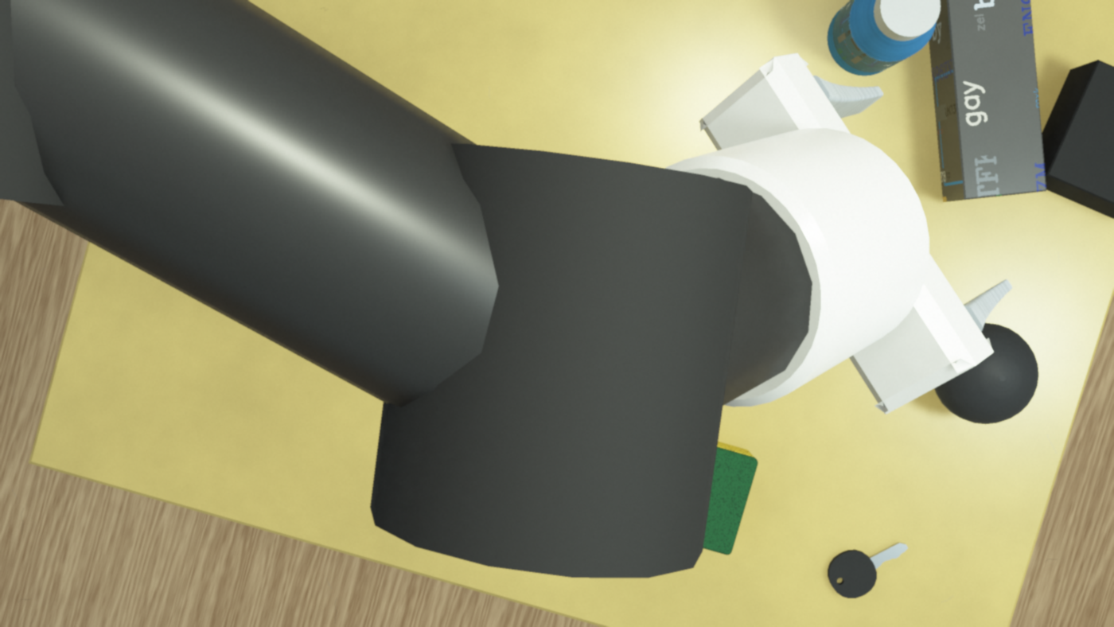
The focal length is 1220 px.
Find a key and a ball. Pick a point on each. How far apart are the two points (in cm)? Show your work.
Key: at (859, 570), depth ≈ 71.6 cm
Ball: at (994, 380), depth ≈ 65.7 cm
Gap across the image ≈ 12.8 cm
Depth gap = 71.6 − 65.7 = 5.9 cm
Distance = √(gap across the image² + depth gap²) = √(12.8² + 5.9²) = 14.1 cm
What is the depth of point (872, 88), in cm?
46.1
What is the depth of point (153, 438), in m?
0.716
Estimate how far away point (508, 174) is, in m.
0.255
